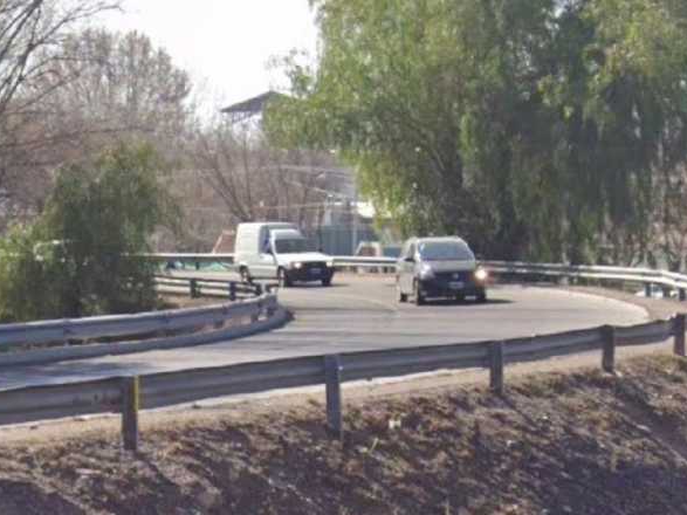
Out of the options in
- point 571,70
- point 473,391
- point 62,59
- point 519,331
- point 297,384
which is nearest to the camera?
point 297,384

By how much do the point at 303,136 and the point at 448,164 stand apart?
4.96m

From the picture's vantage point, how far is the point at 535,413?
1944 cm

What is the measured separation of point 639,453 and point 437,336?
1252 centimetres

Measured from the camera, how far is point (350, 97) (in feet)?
198

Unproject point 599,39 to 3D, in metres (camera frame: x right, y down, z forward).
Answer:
(7.78, -6.63, 56.12)

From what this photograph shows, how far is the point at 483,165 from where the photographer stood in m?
58.3

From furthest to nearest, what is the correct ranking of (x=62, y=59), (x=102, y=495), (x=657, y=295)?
1. (x=657, y=295)
2. (x=62, y=59)
3. (x=102, y=495)

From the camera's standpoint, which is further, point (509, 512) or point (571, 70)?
point (571, 70)

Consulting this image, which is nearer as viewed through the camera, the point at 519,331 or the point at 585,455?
the point at 585,455

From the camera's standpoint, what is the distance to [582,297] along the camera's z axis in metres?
46.5

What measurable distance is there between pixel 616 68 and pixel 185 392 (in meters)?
41.5

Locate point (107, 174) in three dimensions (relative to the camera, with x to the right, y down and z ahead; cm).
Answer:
(-565, -197, 4358)

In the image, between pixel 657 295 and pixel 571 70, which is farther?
pixel 571 70

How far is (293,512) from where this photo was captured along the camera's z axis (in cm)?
1433

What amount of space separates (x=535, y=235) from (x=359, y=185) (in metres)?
7.58

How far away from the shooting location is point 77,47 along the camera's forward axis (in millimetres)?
41776

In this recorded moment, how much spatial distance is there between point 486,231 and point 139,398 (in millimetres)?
46443

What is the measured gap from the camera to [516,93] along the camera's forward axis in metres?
57.4

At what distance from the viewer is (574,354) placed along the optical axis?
22.6 m

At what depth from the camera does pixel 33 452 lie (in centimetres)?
1352

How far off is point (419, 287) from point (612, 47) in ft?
45.6

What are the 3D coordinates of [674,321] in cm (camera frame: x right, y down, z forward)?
(449, 87, 2510)
